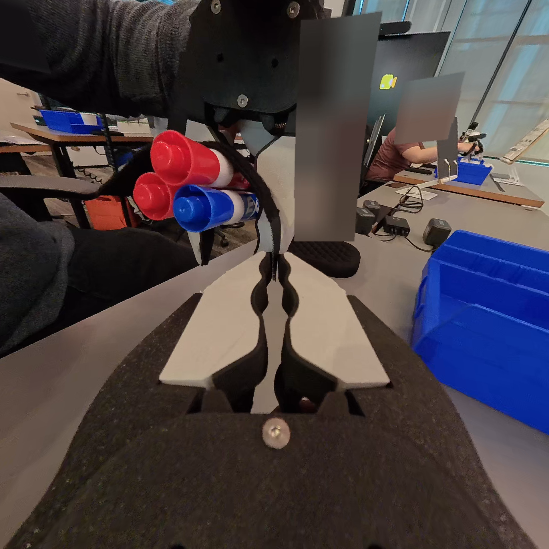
Q: Is pixel 53,206 or pixel 0,336 the nearer one?
A: pixel 0,336
Q: Is it pixel 416,219 or pixel 485,214 that's farther from the camera?
A: pixel 485,214
Q: camera to pixel 403,372 distance pls
A: approx. 7 centimeters
Q: Is the distance from the camera to pixel 498,245 greater than the distance to pixel 113,333?
A: yep
